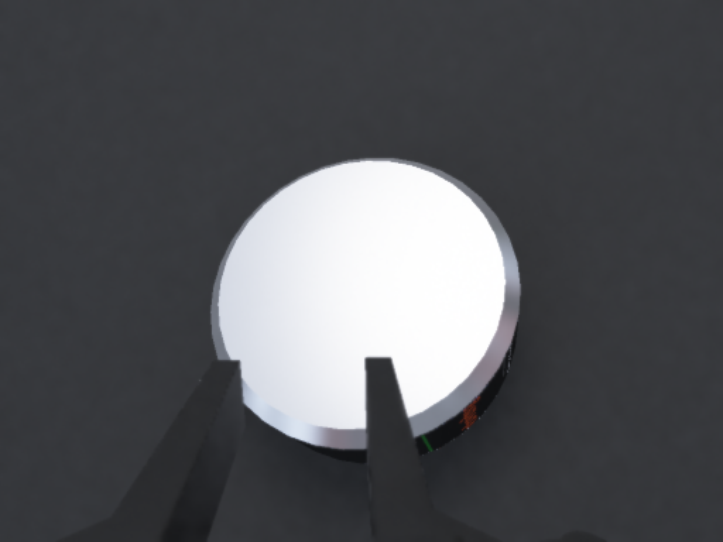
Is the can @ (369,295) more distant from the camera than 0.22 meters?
No.
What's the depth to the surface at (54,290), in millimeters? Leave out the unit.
220
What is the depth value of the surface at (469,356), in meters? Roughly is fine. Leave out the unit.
0.14
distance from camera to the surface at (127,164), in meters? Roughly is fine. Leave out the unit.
0.24
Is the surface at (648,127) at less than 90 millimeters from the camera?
No.
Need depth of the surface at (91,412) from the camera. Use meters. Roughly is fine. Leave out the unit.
0.20
